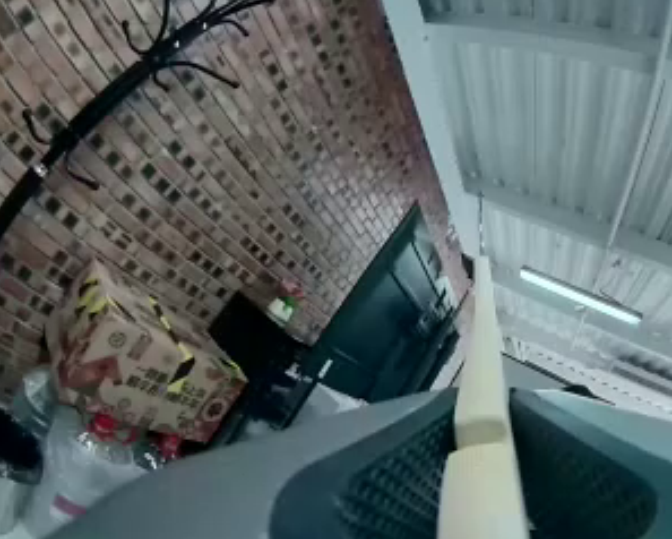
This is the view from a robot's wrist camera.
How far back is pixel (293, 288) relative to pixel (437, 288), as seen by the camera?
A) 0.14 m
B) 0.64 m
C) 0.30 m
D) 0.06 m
C
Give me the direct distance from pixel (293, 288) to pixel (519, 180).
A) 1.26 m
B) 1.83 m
B
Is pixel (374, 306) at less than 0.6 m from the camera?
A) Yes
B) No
B
